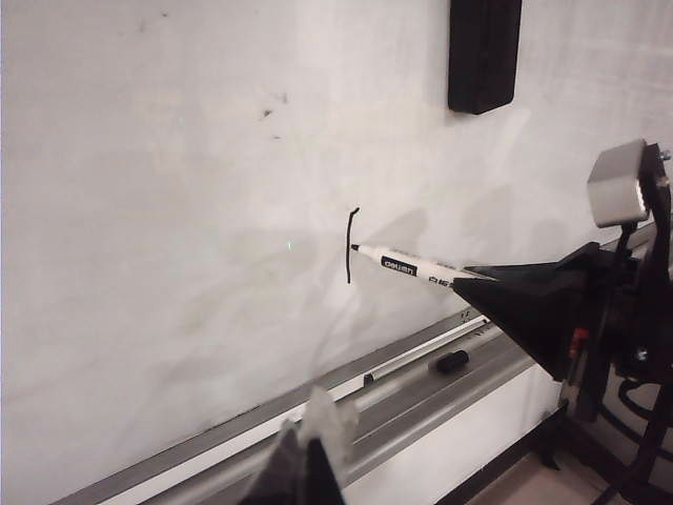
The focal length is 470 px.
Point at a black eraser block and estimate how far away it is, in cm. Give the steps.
Pixel: (485, 25)
Edges: (449, 55), (517, 57)
Span in pixels = √((517 - 449)² + (57 - 55)²) = 68 px
Real span ≈ 5.3 cm
Distance from the camera = focal length · real span / span in pixels = 470 · 5.3 / 68 = 36.6 cm
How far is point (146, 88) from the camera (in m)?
0.243
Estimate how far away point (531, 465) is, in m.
1.536
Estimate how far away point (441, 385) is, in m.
0.463
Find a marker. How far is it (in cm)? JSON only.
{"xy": [440, 274], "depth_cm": 32.7}
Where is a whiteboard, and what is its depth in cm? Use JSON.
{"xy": [195, 144], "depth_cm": 26.9}
